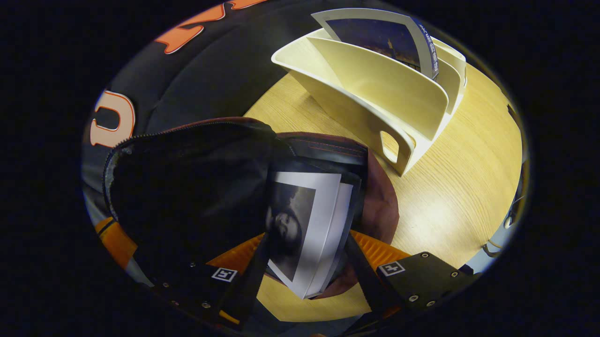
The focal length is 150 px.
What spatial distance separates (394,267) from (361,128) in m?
0.179

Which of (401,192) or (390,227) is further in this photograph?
(401,192)

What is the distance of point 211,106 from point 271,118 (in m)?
0.204

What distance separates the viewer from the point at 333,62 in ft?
0.653

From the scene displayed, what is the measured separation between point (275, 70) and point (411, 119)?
0.435 meters

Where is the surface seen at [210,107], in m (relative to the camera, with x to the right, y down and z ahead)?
(-0.280, -0.229, 0.363)

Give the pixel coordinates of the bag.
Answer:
(187, 187)

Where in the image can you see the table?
(459, 187)

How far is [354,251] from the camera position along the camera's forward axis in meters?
0.093

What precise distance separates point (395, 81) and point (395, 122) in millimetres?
104

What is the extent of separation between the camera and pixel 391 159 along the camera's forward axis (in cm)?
18.9

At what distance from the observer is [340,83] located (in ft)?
0.847

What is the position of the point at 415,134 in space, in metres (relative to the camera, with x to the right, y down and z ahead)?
(0.202, -0.077, 0.201)

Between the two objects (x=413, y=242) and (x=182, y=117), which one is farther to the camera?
(x=182, y=117)

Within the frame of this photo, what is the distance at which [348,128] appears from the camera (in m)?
0.258

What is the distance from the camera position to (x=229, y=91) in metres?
0.359

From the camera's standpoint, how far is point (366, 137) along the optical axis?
20.2 centimetres

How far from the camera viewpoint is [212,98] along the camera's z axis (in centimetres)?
34.2

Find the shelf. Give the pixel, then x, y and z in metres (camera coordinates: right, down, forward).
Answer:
(375, 93), at (0.134, -0.161, 0.212)

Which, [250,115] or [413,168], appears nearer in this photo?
[413,168]
